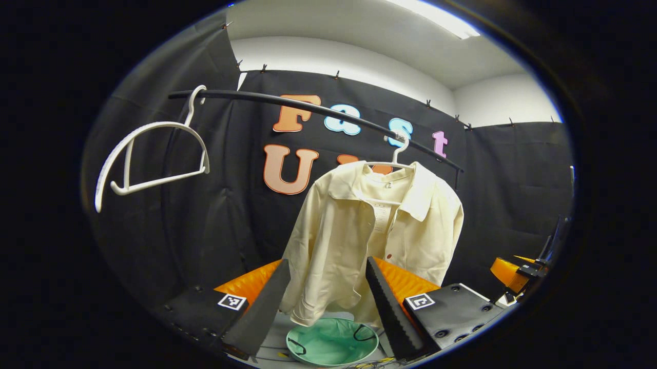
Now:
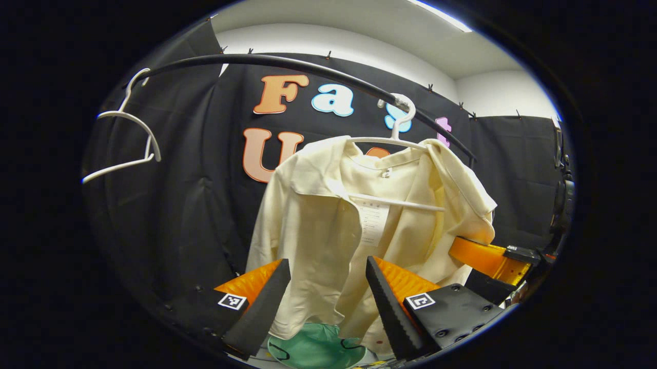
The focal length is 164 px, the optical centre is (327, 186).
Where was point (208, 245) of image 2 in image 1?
[227, 249]
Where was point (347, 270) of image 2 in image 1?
[364, 252]
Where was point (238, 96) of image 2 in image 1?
[257, 113]
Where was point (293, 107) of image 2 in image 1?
[308, 126]
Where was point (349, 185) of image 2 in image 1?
[365, 193]
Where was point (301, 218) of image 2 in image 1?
[334, 215]
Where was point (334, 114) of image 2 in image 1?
[344, 133]
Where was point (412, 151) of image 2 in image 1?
[406, 171]
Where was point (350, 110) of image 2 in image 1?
[357, 130]
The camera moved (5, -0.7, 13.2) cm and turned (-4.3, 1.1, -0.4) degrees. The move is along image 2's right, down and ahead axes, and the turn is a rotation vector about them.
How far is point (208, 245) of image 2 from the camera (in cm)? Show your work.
Match in image 1: (227, 249)
Lens distortion: too large to triangulate
Depth by eye ≈ 71.9 cm
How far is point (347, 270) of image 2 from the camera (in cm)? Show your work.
Match in image 1: (364, 252)
Lens distortion: too large to triangulate
Depth by eye ≈ 23.7 cm
